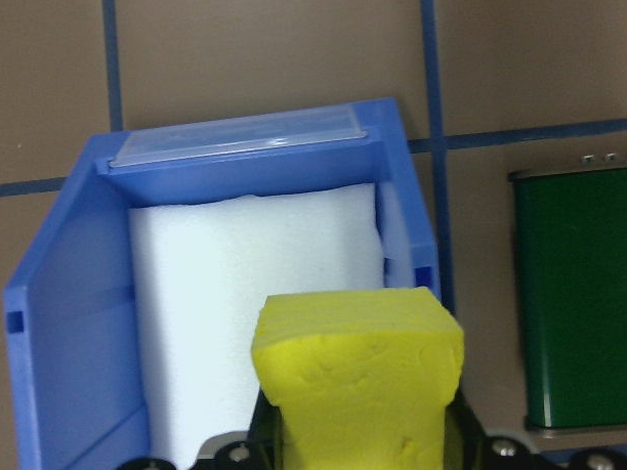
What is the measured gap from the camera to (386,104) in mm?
298

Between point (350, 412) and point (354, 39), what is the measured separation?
28.8cm

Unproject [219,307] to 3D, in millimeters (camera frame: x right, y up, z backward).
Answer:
(-63, -49, -321)

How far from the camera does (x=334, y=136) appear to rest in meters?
0.28

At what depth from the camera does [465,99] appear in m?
0.34

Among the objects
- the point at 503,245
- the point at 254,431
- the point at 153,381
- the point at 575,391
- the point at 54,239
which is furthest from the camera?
the point at 503,245

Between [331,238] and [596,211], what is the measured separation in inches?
6.25

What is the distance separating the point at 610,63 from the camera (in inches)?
13.07

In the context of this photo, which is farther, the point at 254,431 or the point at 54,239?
the point at 54,239

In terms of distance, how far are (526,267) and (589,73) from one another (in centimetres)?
15.7

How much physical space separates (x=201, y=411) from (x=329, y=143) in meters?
0.20

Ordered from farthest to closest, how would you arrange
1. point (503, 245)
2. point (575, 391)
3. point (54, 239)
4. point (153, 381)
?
point (503, 245) → point (153, 381) → point (575, 391) → point (54, 239)

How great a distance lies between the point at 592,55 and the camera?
13.10 inches

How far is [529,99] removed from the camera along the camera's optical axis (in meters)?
0.34

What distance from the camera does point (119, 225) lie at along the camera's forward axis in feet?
0.99

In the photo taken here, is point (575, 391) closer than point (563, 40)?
Yes

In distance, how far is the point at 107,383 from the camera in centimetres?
27.1

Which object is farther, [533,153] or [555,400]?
[533,153]

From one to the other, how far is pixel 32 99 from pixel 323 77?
221mm

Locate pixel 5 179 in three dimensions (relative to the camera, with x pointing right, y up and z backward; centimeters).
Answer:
(-23.4, 4.2, -36.3)

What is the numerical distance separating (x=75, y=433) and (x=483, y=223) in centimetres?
28.3

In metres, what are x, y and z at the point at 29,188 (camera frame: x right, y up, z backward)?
(-0.215, 0.035, -0.362)

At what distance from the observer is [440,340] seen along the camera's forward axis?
0.413 ft
